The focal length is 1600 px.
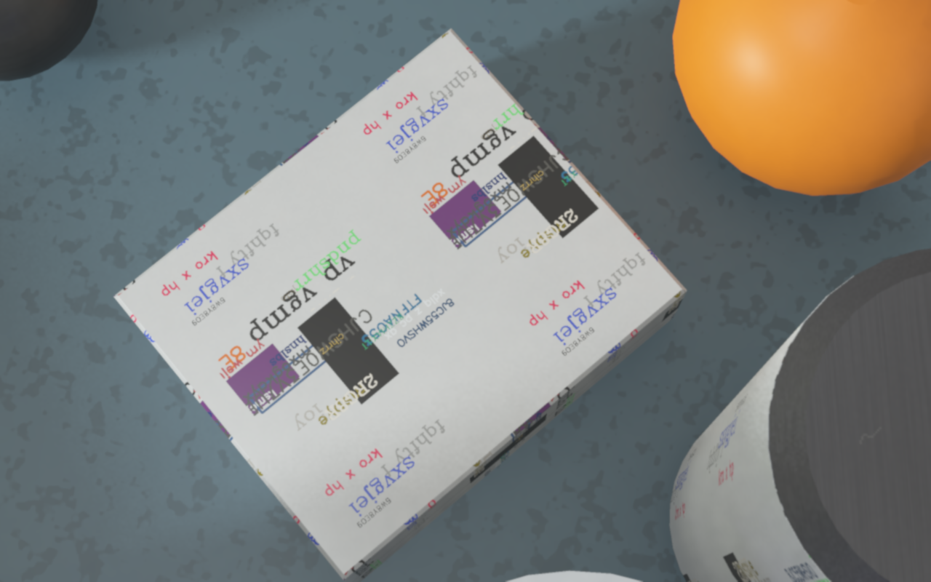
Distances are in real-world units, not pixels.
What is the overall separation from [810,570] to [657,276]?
0.115 metres

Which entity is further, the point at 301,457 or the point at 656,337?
the point at 656,337

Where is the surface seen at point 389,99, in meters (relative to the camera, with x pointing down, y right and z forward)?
(-0.040, -0.016, 0.332)

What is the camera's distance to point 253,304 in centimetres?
32.3

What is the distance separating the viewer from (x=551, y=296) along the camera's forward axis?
322 millimetres

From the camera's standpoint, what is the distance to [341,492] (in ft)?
1.029

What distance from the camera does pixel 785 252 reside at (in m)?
0.351

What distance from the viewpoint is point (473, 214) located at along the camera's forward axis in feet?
1.069

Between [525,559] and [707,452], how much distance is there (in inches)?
2.72

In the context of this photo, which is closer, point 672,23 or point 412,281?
point 412,281

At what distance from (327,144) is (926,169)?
0.436 feet

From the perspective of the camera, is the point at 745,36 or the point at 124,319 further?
the point at 124,319

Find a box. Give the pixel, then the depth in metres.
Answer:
(402, 305), 0.322 metres

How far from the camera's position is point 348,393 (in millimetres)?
318

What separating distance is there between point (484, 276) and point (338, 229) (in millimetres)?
31

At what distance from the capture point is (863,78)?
303 mm

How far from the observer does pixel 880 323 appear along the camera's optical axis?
211 mm

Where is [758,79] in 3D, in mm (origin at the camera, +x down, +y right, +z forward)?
(-41, 56, 308)
